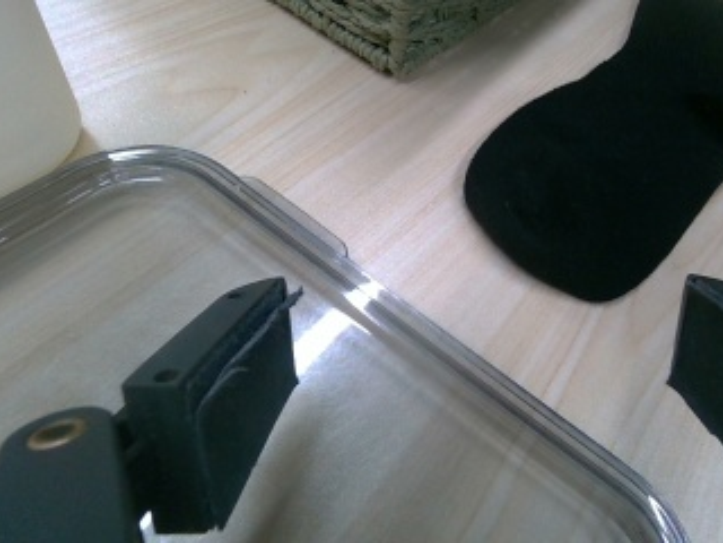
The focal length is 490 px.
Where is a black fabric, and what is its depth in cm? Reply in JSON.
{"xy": [597, 173], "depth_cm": 19.3}
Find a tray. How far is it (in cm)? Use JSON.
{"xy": [416, 453], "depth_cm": 12.4}
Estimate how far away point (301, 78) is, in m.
0.190
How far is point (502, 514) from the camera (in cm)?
12.1
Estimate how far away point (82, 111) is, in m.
0.160
